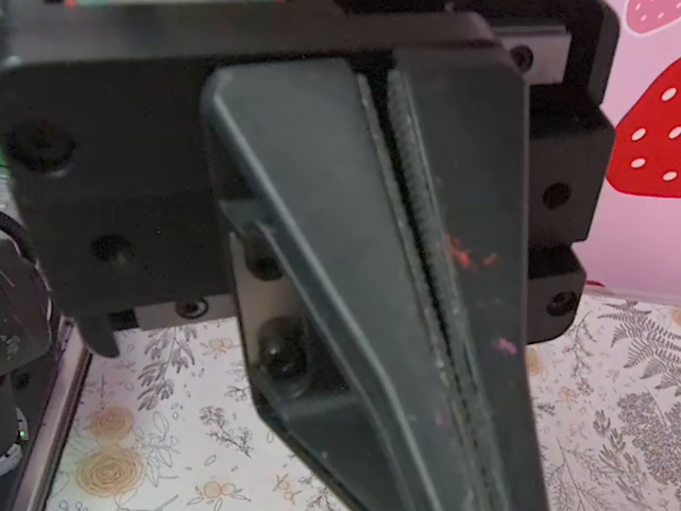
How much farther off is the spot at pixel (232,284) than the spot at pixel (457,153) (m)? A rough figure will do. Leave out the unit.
0.03
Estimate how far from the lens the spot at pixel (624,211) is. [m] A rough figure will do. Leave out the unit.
0.78
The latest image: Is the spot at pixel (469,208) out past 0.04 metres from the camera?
Yes
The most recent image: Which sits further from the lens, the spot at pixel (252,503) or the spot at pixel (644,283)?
spot at pixel (644,283)
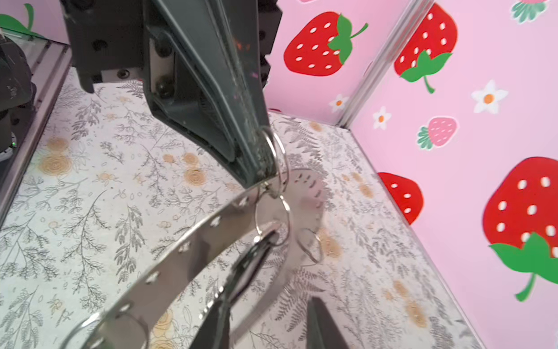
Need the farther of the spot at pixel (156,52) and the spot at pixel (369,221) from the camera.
spot at pixel (369,221)
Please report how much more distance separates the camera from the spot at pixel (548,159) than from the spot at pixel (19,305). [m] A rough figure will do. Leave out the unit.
0.21
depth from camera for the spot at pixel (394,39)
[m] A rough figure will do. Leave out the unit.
0.77
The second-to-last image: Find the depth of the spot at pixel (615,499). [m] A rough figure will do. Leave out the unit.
0.54
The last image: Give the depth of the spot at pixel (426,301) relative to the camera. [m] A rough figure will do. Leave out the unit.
0.57
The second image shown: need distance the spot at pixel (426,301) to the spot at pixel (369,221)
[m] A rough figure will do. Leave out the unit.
0.16
